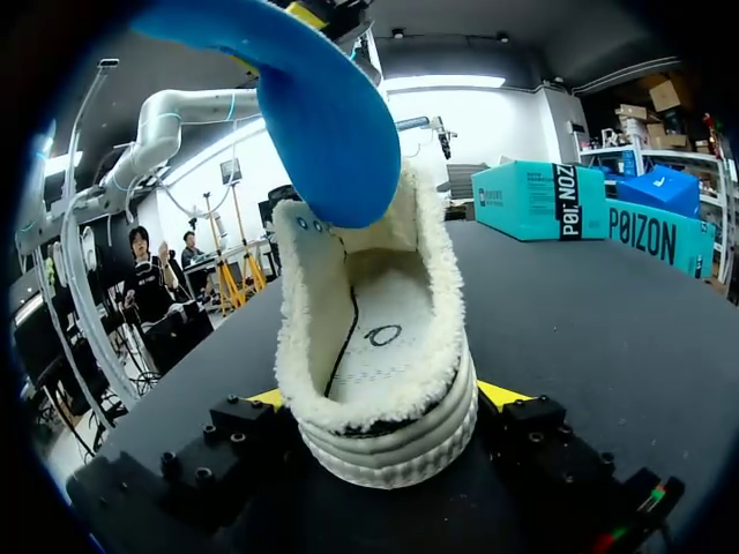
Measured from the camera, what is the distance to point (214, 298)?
3157 mm

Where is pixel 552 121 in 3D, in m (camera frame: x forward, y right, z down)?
(2.480, 2.745, -2.820)

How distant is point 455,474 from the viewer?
0.216 ft

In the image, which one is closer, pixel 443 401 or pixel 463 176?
pixel 443 401

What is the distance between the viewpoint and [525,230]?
1.202 feet

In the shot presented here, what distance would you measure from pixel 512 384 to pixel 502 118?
13.382 feet

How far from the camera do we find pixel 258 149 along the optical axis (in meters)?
3.088

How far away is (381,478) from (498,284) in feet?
0.711

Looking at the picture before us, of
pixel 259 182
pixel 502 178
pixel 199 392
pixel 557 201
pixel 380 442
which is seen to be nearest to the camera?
pixel 380 442

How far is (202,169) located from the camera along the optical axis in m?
3.189

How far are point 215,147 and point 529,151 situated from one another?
17.593 ft

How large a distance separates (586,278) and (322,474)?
293 millimetres

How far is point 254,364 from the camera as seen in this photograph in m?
0.162

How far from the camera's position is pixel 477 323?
17.0 centimetres

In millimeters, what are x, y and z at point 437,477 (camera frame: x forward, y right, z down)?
(66, 19, 65)

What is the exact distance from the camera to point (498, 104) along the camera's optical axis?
8.337ft

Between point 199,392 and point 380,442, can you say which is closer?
point 380,442

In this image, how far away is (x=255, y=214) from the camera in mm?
3460

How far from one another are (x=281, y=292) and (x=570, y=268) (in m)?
0.389

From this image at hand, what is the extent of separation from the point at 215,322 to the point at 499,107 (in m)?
5.103

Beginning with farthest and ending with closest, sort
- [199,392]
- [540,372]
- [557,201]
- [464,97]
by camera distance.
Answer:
[464,97] → [557,201] → [199,392] → [540,372]

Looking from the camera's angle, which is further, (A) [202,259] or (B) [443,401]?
(A) [202,259]

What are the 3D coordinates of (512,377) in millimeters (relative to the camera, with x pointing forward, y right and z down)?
(112, 69, 45)
